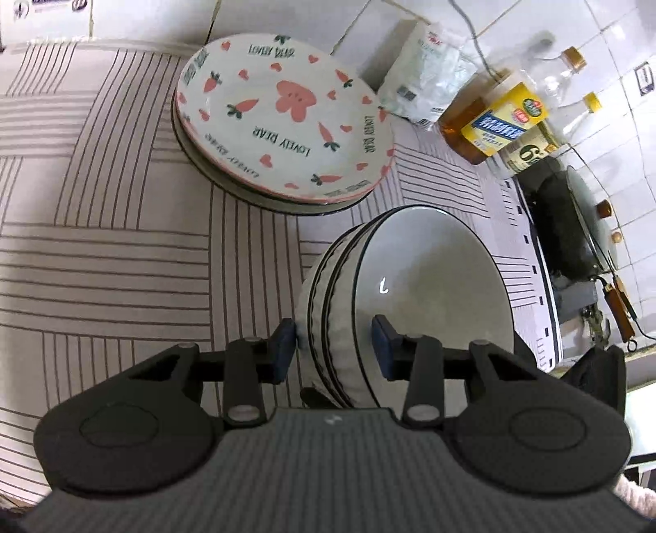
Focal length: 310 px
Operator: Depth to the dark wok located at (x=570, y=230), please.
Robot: The camera is 46.8 cm from the dark wok located at (x=570, y=230).
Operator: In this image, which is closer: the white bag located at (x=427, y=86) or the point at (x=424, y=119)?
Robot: the white bag located at (x=427, y=86)
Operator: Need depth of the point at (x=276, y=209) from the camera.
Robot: It's 20.8 cm away.
